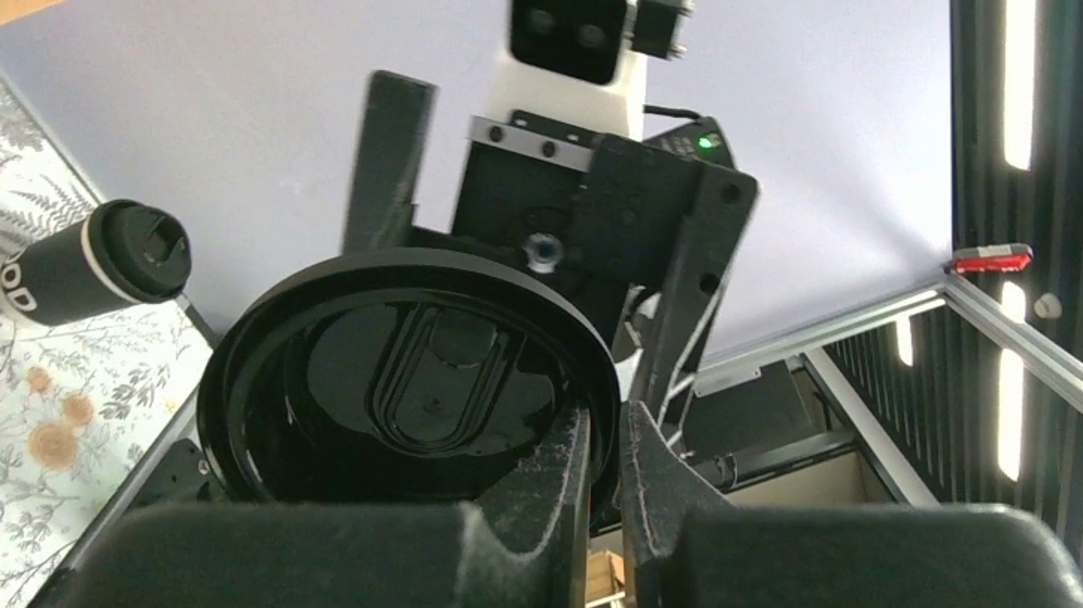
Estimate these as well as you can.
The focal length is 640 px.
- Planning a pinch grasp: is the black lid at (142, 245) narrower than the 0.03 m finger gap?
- No.
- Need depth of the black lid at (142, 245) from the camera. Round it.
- Maybe 0.52 m.
